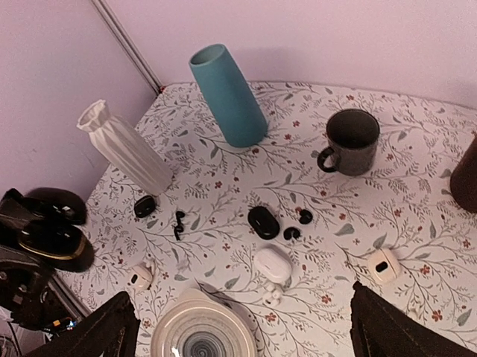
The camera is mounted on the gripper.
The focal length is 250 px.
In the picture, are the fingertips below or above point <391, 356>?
above
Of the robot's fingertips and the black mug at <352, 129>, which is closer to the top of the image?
the black mug at <352, 129>
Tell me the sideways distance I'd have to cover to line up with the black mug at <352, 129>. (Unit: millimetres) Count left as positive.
-201
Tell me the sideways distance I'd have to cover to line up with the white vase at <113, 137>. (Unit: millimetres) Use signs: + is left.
+224
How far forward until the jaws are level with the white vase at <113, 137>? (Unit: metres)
0.344
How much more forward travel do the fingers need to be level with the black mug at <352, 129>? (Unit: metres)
0.351
